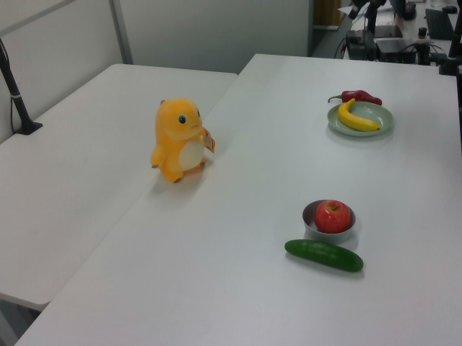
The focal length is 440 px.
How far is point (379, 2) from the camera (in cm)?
125.7
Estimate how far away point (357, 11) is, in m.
1.226
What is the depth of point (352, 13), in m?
1.230
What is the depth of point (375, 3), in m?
1.280
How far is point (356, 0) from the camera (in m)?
1.198
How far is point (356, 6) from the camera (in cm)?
121.5
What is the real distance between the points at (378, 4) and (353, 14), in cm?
10.3
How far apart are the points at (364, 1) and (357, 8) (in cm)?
2.4
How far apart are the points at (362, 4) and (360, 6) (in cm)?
0.6
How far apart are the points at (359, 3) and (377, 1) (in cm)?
10.1
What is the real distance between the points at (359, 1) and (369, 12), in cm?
12.4
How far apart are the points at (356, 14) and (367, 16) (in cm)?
9.4
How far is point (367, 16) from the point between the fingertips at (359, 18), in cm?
4.4
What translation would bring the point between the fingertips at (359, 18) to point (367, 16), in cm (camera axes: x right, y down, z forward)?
3.3, -1.5, 2.6
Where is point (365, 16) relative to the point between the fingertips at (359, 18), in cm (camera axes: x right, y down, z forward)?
2.8, -1.7, 3.0
